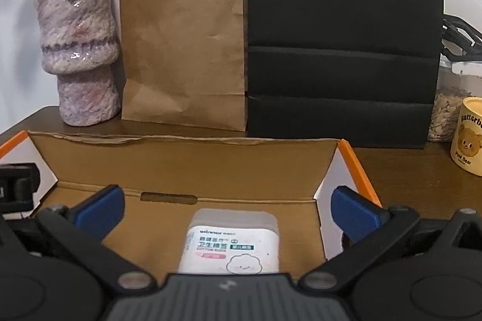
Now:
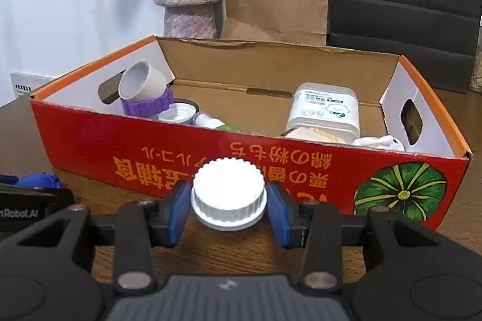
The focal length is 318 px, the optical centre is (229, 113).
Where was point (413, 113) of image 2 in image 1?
hidden
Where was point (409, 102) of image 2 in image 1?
hidden
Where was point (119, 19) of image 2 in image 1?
[20, 81]
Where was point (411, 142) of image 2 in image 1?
hidden
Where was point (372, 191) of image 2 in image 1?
out of view
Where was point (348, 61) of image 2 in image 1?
[266, 153]
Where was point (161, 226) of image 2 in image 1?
on the gripper
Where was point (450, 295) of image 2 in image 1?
on the gripper
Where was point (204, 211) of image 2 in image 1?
out of view
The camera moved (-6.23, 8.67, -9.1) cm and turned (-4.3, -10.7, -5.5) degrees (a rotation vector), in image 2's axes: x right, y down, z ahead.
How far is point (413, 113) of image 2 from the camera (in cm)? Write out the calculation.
Match in image 1: hidden, so can't triangulate
Depth ≈ 26.5 cm
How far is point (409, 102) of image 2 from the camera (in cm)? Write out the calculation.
Match in image 1: hidden, so can't triangulate
Depth ≈ 28.2 cm
